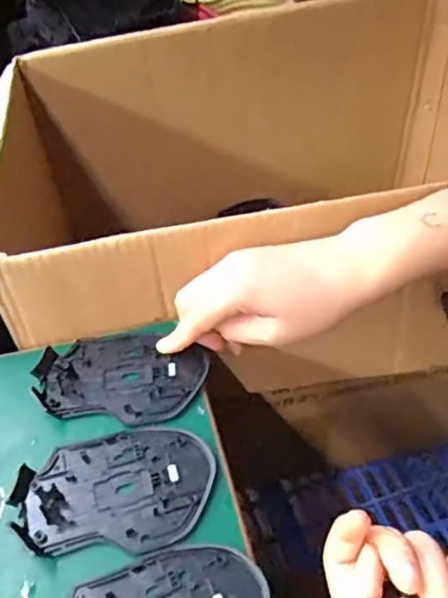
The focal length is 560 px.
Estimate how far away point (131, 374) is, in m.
0.382
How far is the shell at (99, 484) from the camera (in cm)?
32.9
